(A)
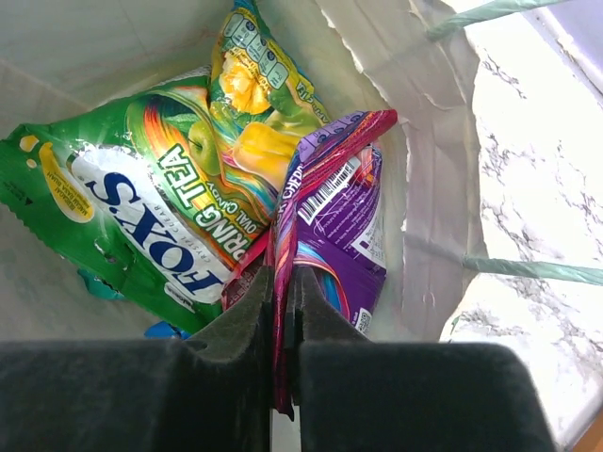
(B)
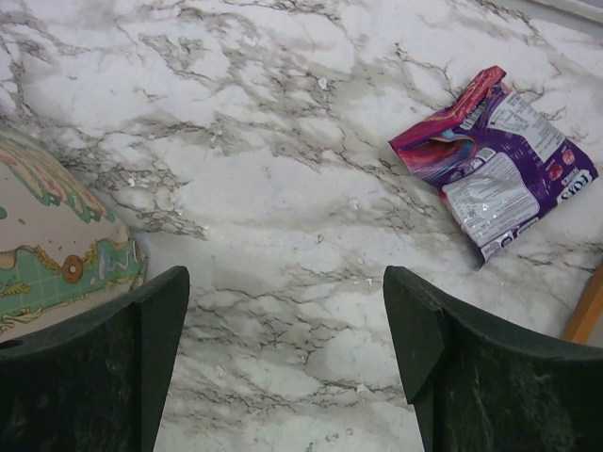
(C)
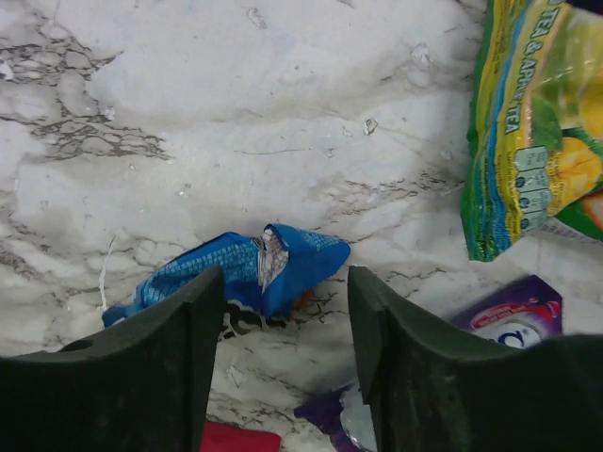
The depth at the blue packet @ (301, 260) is 15.5 centimetres.
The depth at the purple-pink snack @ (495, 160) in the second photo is 28.9 centimetres.
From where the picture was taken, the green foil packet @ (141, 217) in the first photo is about 15.2 centimetres away.
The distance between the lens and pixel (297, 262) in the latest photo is 15.3 centimetres.
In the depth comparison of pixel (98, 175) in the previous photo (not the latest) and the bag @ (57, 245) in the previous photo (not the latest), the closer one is the bag @ (57, 245) in the previous photo (not the latest).
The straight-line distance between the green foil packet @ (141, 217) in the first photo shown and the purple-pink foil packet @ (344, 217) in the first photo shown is 8.5 centimetres.
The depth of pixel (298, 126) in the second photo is 35.1 centimetres.
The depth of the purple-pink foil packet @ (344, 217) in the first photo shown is 16.4 centimetres.
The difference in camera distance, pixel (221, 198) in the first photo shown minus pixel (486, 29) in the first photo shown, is -25.2 centimetres.
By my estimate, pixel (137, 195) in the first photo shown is 14.6 centimetres from the camera.
